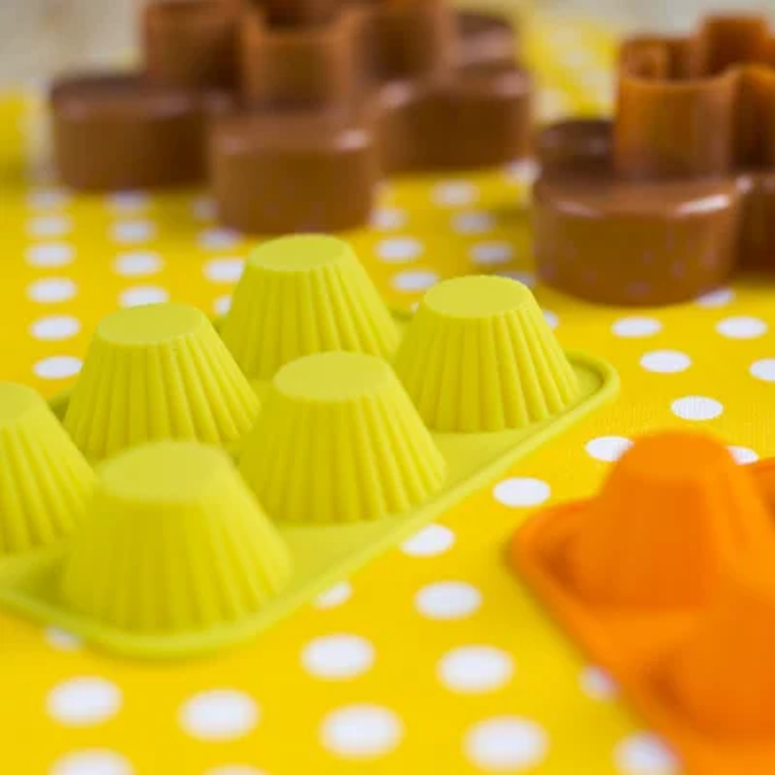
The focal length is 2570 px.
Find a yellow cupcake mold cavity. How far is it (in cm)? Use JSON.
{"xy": [173, 545], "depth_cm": 50.1}
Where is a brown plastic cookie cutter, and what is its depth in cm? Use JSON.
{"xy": [731, 167], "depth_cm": 66.9}
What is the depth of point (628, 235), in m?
0.643
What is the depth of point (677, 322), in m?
0.645
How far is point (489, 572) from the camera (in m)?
0.533
